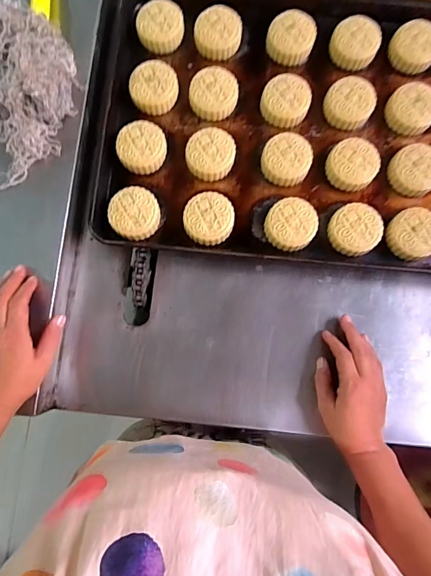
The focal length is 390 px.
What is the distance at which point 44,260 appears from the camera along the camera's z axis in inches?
19.58

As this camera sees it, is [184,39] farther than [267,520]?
Yes

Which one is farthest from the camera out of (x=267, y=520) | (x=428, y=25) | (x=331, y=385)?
(x=428, y=25)

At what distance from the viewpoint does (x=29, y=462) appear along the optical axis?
1.30 meters

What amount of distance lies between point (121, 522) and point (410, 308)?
1.505 feet

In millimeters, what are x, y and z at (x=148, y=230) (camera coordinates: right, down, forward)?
(-89, -77, 512)

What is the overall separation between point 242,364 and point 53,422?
110.6cm

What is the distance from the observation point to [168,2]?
55.5 centimetres

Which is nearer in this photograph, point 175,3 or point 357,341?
point 357,341

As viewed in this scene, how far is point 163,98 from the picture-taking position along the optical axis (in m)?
0.54

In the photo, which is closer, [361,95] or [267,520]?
[267,520]

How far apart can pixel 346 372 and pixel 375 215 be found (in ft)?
0.69

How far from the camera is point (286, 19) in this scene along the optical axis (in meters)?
0.55

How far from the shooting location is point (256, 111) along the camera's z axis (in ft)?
1.84

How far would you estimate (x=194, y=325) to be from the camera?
0.54 m

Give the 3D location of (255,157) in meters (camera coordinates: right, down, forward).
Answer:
(0.058, -0.187, 0.553)

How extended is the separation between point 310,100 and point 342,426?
437 millimetres

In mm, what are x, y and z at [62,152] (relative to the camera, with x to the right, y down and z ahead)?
(-205, -181, 514)

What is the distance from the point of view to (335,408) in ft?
1.55

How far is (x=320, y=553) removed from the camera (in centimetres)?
25.2

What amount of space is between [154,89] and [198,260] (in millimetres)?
245

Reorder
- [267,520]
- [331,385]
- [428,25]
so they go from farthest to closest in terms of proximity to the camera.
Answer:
1. [428,25]
2. [331,385]
3. [267,520]

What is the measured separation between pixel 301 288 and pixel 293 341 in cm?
7.5
